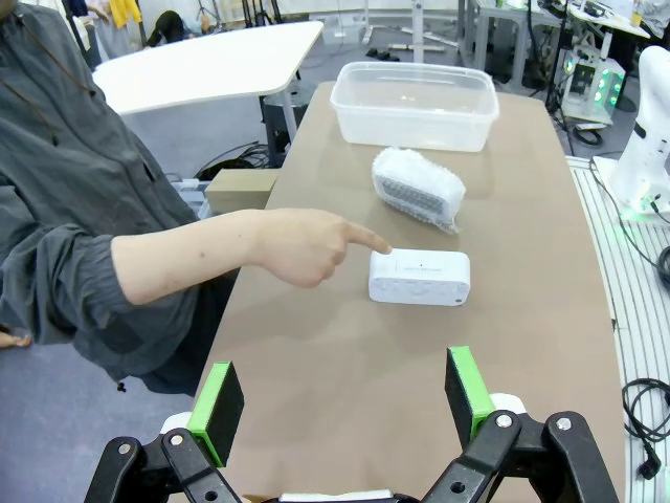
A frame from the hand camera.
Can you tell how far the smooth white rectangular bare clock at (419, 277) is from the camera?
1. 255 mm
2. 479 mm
2
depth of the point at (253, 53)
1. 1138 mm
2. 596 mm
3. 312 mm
1
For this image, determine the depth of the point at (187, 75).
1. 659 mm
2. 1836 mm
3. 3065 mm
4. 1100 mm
4
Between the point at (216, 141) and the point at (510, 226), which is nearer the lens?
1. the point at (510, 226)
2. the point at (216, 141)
1
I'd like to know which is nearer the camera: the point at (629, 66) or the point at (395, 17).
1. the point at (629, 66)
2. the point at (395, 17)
1
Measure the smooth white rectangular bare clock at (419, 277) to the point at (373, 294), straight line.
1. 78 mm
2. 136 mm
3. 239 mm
1
